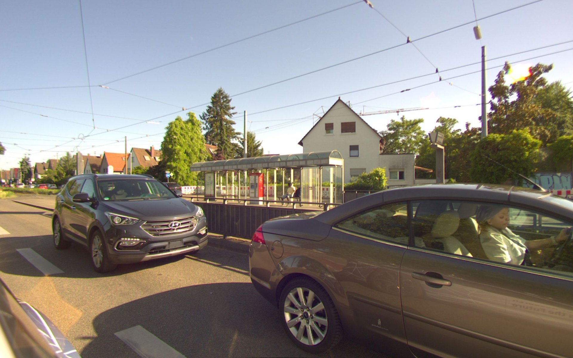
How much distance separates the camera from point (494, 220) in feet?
8.56

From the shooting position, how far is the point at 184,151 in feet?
150

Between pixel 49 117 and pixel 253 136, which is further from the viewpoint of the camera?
pixel 253 136

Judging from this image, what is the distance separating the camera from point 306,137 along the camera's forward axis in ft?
123

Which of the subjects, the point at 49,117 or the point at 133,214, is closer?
the point at 133,214

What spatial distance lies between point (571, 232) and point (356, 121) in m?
34.8

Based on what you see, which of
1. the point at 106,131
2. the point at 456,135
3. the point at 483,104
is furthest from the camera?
the point at 456,135

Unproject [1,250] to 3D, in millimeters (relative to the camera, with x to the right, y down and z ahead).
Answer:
(-6225, 1558, 6596)

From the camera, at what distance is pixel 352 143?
3588 cm

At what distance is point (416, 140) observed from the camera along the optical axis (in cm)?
5575

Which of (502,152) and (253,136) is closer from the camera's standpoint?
(502,152)

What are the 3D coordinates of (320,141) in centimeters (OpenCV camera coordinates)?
(479, -442, 3696)

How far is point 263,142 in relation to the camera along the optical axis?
6505 cm

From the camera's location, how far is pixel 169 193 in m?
6.48

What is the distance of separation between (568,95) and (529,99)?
2213 centimetres

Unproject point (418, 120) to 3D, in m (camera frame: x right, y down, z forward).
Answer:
(24.03, -9.76, 52.51)

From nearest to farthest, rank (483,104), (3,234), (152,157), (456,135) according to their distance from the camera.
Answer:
(3,234)
(483,104)
(456,135)
(152,157)

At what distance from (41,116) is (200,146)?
32013 millimetres

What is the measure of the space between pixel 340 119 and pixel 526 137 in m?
20.3

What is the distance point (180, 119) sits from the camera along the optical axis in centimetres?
4930

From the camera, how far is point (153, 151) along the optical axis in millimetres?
74380

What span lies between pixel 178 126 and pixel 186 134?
5.39ft

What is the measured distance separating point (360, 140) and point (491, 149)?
683 inches
